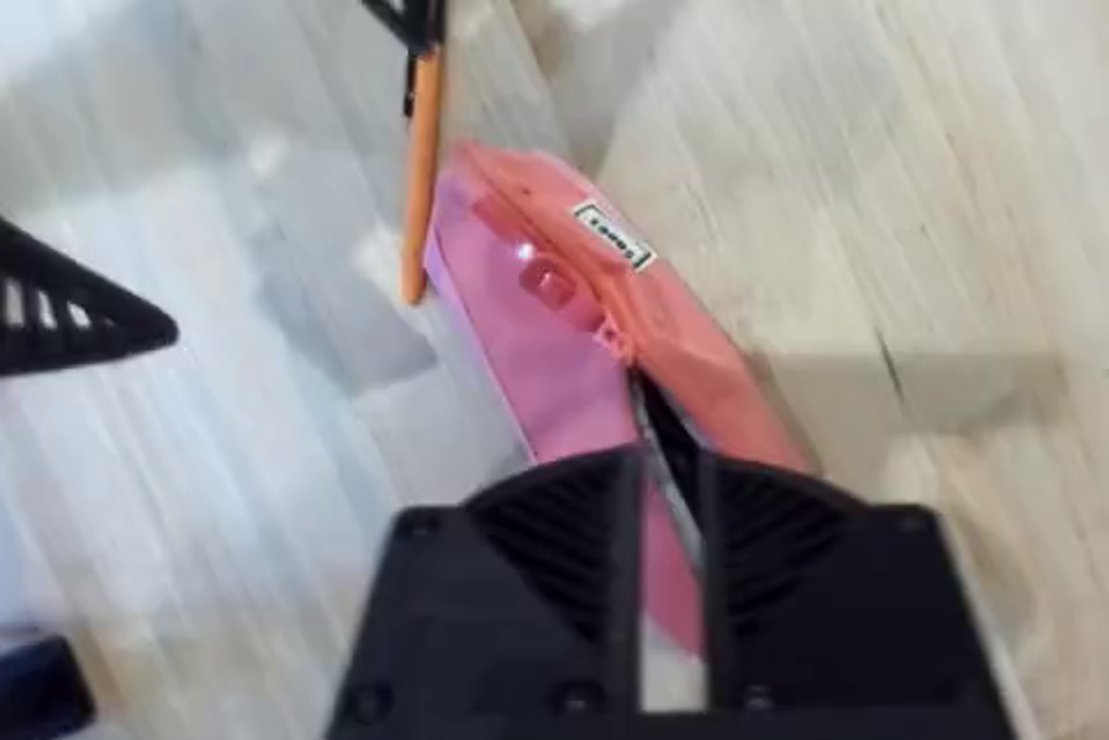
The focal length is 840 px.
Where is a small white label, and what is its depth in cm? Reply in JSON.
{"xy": [630, 245], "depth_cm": 32.1}
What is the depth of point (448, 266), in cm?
34.3
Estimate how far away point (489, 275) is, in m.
0.319
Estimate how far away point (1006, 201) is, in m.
0.357
